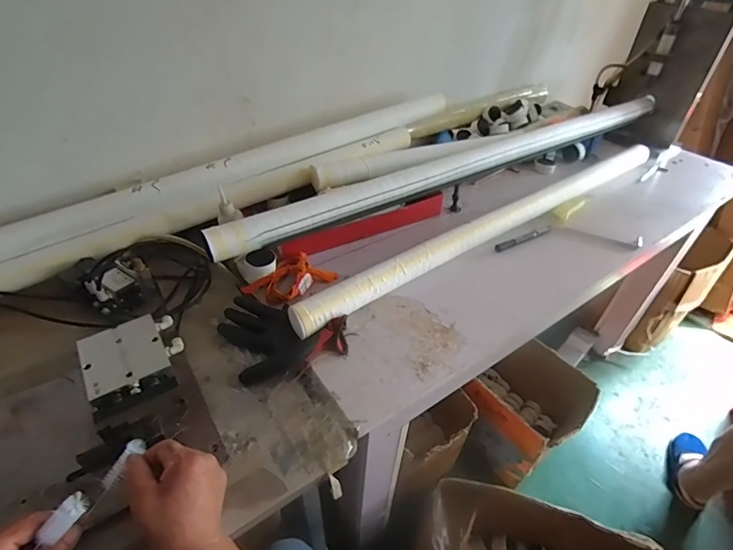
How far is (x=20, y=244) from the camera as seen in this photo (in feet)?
2.147

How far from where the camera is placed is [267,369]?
591mm

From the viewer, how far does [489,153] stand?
34.42 inches

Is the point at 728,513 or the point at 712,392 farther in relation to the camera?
the point at 712,392

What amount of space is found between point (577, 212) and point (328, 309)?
648 millimetres

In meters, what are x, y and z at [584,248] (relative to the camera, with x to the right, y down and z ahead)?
(0.435, -0.053, 0.824)

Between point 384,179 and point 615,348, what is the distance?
1.291 m

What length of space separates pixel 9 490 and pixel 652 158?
1.484 m

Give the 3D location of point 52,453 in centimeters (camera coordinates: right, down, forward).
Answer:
(-36.8, 20.9, 48.4)

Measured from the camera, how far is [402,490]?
109.9 cm

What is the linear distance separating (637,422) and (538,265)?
0.976m

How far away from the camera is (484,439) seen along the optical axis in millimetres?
1181

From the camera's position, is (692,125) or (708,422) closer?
(708,422)

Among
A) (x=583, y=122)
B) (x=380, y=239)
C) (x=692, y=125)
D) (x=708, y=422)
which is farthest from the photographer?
(x=692, y=125)

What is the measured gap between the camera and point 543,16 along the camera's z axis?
1244mm

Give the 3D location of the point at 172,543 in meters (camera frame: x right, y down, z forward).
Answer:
(-0.178, 0.247, 0.380)

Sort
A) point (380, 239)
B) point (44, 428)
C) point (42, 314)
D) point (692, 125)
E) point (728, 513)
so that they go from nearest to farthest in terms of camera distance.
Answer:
point (44, 428), point (42, 314), point (380, 239), point (728, 513), point (692, 125)

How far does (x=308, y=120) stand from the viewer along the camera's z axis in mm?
980

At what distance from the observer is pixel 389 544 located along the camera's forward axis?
0.905 m

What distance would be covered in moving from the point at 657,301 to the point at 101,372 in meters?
1.632

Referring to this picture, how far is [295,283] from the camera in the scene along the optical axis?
680 millimetres

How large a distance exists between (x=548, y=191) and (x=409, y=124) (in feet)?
1.172
